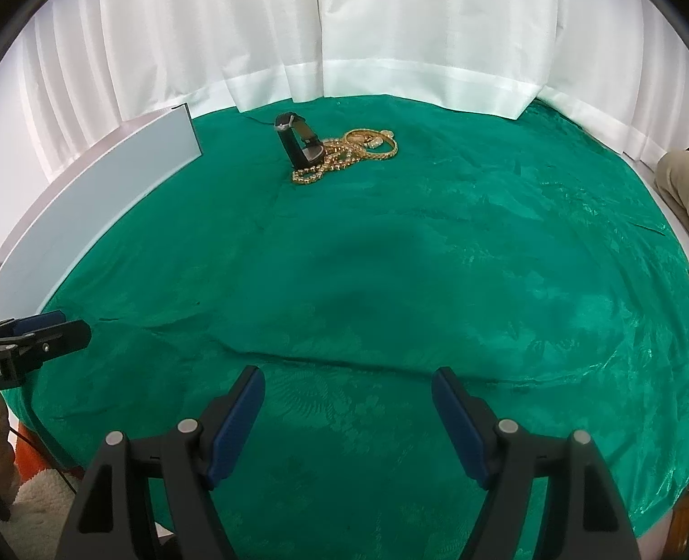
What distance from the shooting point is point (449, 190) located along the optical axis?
0.805ft

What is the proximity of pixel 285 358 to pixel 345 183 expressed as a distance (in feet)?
0.60

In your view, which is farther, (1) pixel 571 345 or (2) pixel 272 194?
(2) pixel 272 194

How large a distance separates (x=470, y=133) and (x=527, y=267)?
0.27m

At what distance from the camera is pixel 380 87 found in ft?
1.58

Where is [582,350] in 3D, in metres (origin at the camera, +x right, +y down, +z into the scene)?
(0.159, 0.045, 0.130)

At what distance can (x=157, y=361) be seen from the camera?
152 mm

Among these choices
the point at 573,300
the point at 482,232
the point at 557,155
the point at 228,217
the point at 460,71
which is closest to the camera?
the point at 573,300

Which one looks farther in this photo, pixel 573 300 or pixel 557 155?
pixel 557 155

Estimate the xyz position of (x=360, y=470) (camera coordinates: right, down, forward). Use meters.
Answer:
(0.008, 0.092, 0.111)

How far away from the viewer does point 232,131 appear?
0.43 m

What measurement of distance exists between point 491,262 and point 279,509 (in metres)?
0.21

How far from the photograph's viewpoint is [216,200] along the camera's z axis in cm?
27.6

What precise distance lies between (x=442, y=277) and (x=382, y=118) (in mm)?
321

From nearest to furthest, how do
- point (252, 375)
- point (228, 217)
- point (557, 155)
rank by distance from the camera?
point (252, 375), point (228, 217), point (557, 155)

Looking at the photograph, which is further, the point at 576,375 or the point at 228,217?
the point at 228,217

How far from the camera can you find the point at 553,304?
15.6 cm

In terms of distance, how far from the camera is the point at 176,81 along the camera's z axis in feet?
1.60

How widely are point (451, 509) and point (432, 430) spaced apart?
45mm

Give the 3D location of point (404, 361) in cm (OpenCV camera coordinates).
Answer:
(3.3, 4.5, 14.6)

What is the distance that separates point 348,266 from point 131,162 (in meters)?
0.35

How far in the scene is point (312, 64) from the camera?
17.31 inches

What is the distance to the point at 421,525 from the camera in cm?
8.9
